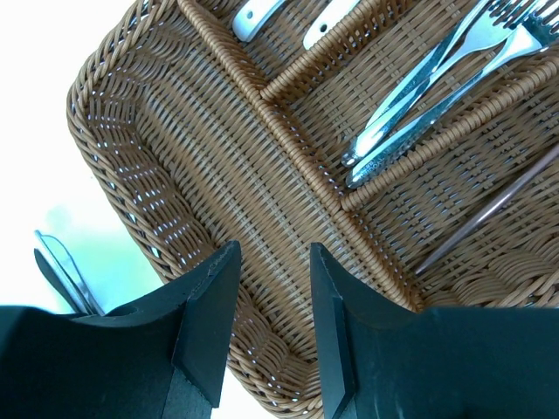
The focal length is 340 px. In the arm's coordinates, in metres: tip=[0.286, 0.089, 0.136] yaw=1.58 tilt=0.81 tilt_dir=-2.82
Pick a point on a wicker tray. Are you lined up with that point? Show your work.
Wicker tray: pixel (212, 137)
Spot straight below the gripper: (328, 216)
Error right in the image ≈ -0.095 m
Error up in the image ≈ 0.062 m
Image right, in the arm's axes = (cos(yaw), sin(yaw)) = (cos(1.58), sin(1.58)) = (-0.009, 1.000)
Image up, in the arm's axes = (-sin(yaw), cos(yaw)) = (-1.000, -0.009)
Move = error right · image right + error up · image up = -0.095 · (-0.009, 1.000) + 0.062 · (-1.000, -0.009) = (-0.061, -0.096) m
Goal = tip + move = (0.286, 0.089) + (-0.061, -0.096) = (0.225, -0.007) m
Distance to move = √((-0.061)² + (-0.096)²) = 0.114 m
Lined up (within 0.02 m)? 0.114 ≥ 0.02, so no
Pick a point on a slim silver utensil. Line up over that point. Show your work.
Slim silver utensil: pixel (498, 202)
Spot straight below the gripper: (328, 216)
Error right in the image ≈ 0.112 m
Error up in the image ≈ 0.014 m
Image right, in the arm's axes = (cos(yaw), sin(yaw)) = (cos(1.58), sin(1.58)) = (-0.009, 1.000)
Image up, in the arm's axes = (-sin(yaw), cos(yaw)) = (-1.000, -0.009)
Move = error right · image right + error up · image up = 0.112 · (-0.009, 1.000) + 0.014 · (-1.000, -0.009) = (-0.015, 0.112) m
Goal = tip + move = (0.286, 0.089) + (-0.015, 0.112) = (0.271, 0.201) m
Distance to move = √((-0.015)² + 0.112²) = 0.113 m
Lined up already (within 0.02 m)? 0.113 ≥ 0.02, so no
